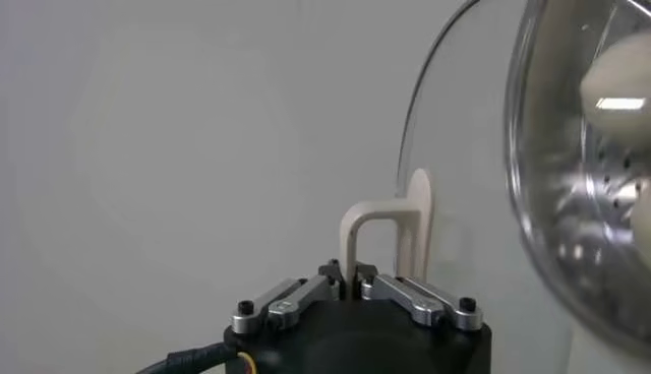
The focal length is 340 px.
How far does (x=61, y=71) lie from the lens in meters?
0.578

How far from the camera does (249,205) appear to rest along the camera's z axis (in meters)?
0.582

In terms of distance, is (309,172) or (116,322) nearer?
(309,172)

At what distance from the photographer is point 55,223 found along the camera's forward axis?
63.4 cm

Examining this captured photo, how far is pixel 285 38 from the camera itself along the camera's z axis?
0.514 meters

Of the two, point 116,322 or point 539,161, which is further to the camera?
point 116,322

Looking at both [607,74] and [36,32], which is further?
[36,32]

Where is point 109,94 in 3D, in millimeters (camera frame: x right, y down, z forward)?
(-382, -167, 576)

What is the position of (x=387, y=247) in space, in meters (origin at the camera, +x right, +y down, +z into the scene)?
(0.100, 0.098, 0.571)

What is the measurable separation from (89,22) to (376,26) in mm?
479

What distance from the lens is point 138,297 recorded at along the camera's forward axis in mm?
647

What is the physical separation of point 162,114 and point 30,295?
1.572 feet

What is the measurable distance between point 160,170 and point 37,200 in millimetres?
265

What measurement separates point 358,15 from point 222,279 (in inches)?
19.91

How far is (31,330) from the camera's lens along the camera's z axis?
0.687 metres

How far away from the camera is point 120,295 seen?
650 millimetres

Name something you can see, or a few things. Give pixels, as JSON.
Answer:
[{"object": "steamer", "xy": [570, 202]}]

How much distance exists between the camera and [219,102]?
1.815ft
